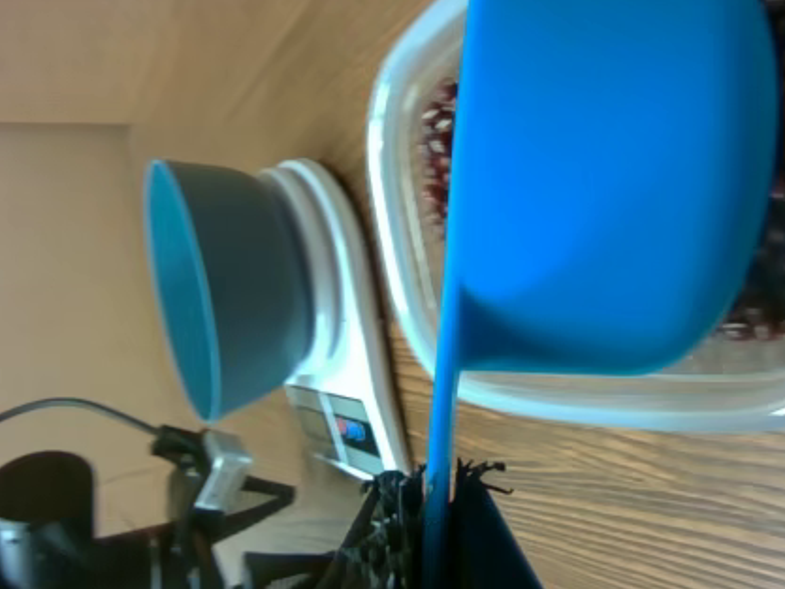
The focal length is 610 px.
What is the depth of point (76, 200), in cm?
105.9
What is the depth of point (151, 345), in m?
1.12
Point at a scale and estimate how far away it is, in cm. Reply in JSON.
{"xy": [341, 381], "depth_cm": 39.9}
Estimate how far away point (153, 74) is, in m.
0.82
